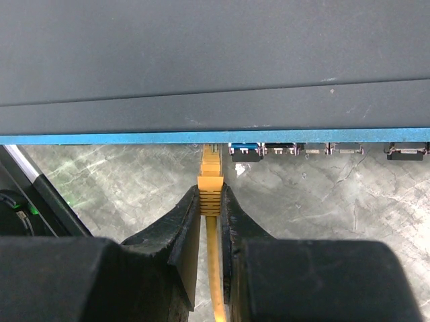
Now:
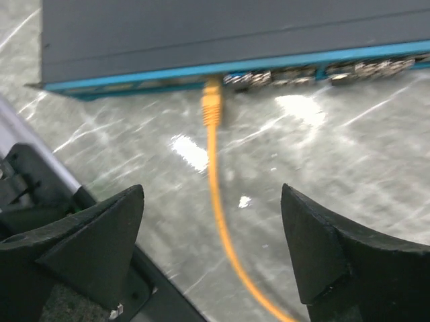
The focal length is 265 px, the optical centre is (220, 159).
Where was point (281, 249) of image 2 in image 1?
hidden
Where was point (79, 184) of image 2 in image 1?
[39, 173]
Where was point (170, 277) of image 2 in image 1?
hidden
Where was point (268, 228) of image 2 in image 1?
hidden
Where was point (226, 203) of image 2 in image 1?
hidden
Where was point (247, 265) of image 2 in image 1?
hidden
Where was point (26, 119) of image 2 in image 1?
out of view
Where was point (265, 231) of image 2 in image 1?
hidden
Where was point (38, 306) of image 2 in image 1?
on the gripper
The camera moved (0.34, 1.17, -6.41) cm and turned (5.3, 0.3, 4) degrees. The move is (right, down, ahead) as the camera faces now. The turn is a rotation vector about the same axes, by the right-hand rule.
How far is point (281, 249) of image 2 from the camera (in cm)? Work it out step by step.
Match in image 1: hidden, so can't triangulate
Estimated depth ≈ 20.1 cm
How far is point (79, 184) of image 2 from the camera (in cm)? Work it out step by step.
Match in image 1: (39, 173)
Lens distortion: small
Without the rotation = (39, 173) rotated by (-5.3, -0.3, -4) degrees = (37, 211)
Parallax in x = 37 − 79 = -42 px
Pixels from centre = 37 − 220 = -183 px
Depth = (focal length × move right − pixels from centre × move ahead) / parallax = (265 × 0.34 − (-183) × (-6.41)) / (-42) = (90.1 − 1173.03) / (-42) = -1082.93 / (-42) = 25.8 cm
